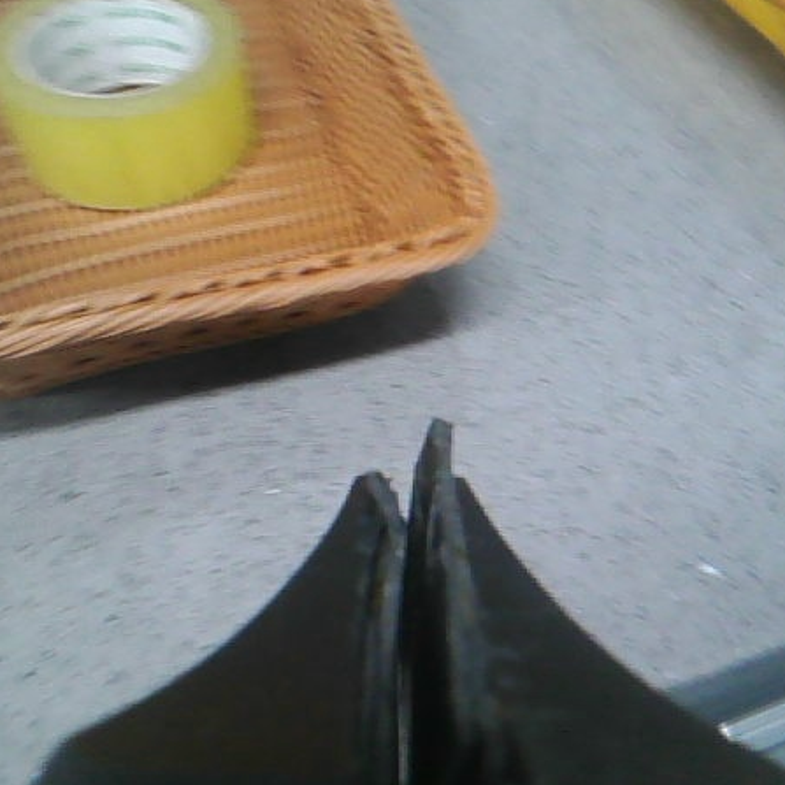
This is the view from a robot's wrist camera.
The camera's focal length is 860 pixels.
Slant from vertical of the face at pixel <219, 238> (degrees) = 90
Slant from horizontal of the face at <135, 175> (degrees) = 89
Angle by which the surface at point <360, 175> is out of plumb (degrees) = 34
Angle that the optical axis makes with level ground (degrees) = 54
